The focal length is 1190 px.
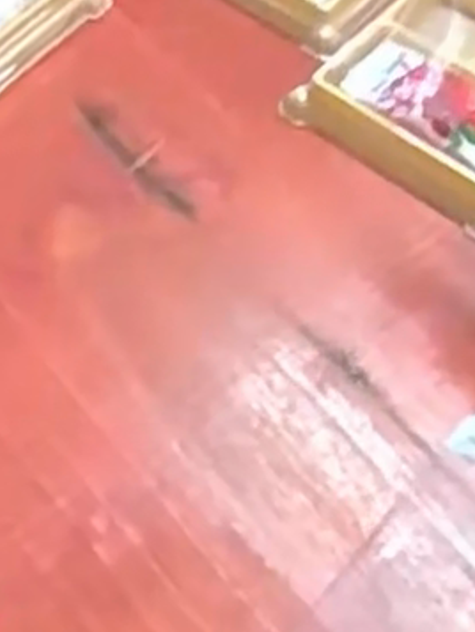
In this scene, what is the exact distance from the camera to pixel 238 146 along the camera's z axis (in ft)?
1.177

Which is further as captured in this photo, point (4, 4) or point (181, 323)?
point (4, 4)

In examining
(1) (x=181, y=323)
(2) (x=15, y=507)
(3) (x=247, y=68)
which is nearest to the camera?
(2) (x=15, y=507)

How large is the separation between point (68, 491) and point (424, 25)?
0.185 m

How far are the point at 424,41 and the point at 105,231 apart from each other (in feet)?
0.381

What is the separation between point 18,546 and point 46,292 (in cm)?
7.7

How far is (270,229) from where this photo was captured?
0.344m

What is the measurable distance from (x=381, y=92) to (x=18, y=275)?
0.120 m

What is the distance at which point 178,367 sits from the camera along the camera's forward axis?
319 mm

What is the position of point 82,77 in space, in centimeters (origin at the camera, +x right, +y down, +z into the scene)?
(-4.9, -7.6, 38.5)

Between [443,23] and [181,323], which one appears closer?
[181,323]

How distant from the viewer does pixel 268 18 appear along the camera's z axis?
386 millimetres

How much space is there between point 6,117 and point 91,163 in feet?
0.118

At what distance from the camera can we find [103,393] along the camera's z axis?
31.6 centimetres

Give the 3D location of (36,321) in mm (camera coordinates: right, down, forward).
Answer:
(-55, 2, 331)

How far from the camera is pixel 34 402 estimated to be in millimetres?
316

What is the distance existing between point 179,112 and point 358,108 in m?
0.055

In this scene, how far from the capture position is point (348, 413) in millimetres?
310

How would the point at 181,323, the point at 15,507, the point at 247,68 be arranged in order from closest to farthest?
the point at 15,507, the point at 181,323, the point at 247,68

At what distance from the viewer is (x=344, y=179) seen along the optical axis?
13.91 inches

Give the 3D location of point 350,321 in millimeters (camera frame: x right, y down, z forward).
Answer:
(31, 2, 324)

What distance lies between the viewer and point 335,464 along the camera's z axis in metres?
0.302

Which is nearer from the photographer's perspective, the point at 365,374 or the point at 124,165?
the point at 365,374
